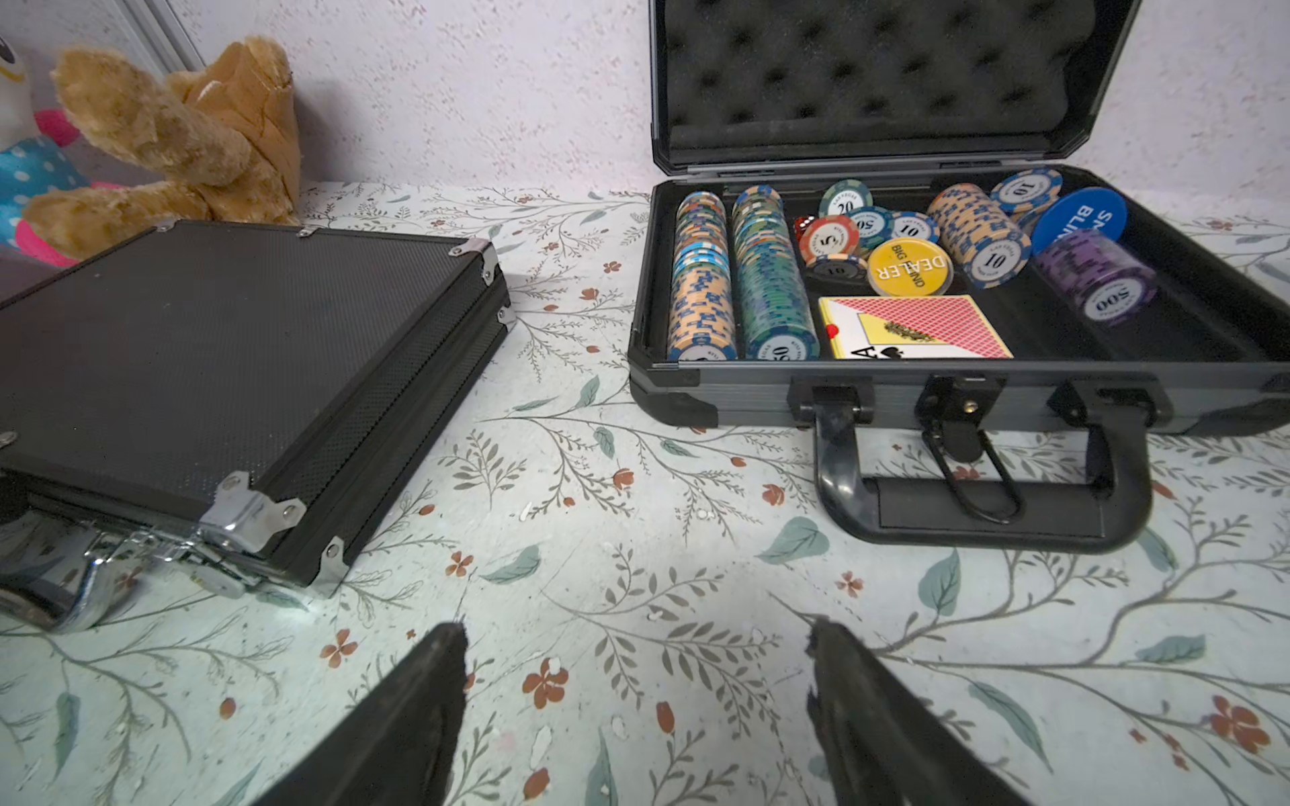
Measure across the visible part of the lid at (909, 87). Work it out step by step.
True size ~ 32.0 cm
Edges: (653, 87), (1105, 87)
Apparent size = 1105 - 653 = 452 px
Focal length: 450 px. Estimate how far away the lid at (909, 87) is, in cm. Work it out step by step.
Depth = focal length * true size / apparent size = 450 * 32.0 / 452 = 31.9 cm
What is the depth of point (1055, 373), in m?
0.203
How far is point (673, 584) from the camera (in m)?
0.202
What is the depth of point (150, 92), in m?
0.329
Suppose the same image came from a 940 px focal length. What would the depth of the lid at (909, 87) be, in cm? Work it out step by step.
Depth = focal length * true size / apparent size = 940 * 32.0 / 452 = 66.5 cm
